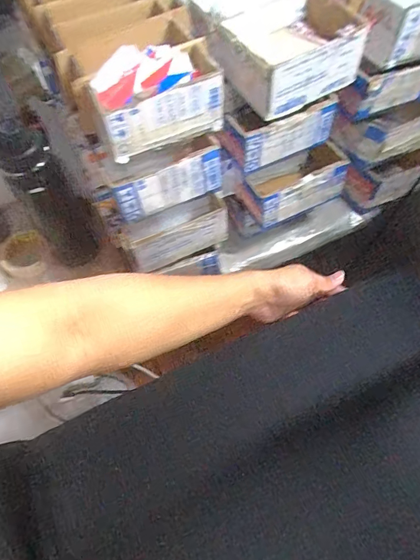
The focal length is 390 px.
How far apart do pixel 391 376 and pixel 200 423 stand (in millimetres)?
234

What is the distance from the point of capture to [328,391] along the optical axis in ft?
1.567

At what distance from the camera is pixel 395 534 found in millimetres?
409

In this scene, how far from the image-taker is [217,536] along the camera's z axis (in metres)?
0.427

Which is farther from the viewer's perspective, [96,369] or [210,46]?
[210,46]

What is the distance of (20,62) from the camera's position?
0.815 metres

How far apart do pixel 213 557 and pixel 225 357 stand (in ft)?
0.700

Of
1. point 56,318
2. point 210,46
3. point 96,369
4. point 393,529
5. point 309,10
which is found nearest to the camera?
point 56,318

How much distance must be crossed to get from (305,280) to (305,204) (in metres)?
0.204

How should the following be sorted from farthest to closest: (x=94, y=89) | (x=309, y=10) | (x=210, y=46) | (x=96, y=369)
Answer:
(x=309, y=10), (x=210, y=46), (x=94, y=89), (x=96, y=369)

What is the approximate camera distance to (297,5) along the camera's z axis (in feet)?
1.882

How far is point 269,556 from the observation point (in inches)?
16.44

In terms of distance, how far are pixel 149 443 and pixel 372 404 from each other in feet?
0.877

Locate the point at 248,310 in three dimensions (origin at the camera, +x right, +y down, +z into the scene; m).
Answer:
(0.047, 0.037, 0.477)

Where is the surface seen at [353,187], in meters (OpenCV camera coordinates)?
(0.246, -0.159, 0.679)

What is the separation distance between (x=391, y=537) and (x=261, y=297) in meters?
0.283

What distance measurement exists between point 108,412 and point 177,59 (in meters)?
0.447

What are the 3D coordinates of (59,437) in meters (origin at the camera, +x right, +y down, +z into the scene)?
(-0.176, 0.184, 0.461)

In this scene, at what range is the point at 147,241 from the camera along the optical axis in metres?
0.550

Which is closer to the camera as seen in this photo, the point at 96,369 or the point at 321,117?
the point at 96,369

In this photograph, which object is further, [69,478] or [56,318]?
[69,478]

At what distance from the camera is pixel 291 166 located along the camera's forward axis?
0.678 m

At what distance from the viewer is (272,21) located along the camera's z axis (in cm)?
57.0
